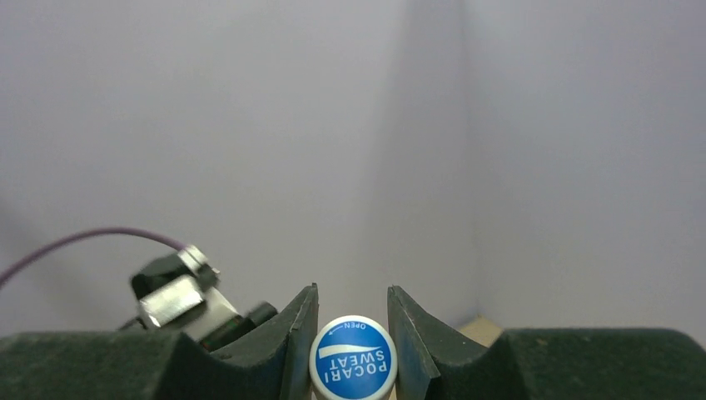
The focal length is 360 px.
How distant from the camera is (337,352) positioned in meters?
0.101

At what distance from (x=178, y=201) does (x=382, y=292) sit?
1.726ft

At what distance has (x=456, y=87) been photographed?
883 millimetres

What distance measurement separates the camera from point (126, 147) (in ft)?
2.051

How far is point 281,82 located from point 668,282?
0.772 metres

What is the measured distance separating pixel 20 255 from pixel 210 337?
540 mm

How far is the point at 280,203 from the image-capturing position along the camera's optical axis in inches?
30.04

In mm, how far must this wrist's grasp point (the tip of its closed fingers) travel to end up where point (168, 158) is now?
628

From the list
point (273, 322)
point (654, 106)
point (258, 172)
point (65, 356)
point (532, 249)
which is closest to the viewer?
point (65, 356)

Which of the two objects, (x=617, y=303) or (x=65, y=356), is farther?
(x=617, y=303)

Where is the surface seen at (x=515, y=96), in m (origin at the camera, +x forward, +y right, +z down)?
(0.768, 0.334, -0.230)

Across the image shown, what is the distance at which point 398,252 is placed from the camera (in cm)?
91.9

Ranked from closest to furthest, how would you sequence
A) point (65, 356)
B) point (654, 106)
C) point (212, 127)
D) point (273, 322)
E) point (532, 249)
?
point (65, 356) < point (273, 322) < point (654, 106) < point (212, 127) < point (532, 249)

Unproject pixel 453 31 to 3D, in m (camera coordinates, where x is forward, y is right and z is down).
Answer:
(0.845, 0.221, -0.406)

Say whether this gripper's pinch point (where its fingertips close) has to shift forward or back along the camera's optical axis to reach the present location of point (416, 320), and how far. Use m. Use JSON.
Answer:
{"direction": "back", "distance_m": 0.051}

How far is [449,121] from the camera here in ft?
2.941

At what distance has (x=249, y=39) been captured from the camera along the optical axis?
0.669 metres

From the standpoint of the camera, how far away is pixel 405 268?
0.942 metres

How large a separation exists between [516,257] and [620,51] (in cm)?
49.2

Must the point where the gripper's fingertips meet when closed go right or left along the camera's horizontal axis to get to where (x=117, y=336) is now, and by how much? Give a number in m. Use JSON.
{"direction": "left", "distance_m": 0.021}

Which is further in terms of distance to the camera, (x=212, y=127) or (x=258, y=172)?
(x=258, y=172)

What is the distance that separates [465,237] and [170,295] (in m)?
0.863

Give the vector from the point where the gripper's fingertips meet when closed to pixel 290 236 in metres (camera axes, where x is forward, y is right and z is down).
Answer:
(0.644, -0.147, 0.034)

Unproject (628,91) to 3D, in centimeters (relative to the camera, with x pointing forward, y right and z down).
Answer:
(57.5, 43.4, -18.1)

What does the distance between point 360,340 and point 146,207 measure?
679 millimetres

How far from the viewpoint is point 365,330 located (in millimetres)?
107

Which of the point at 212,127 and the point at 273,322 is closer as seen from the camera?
the point at 273,322
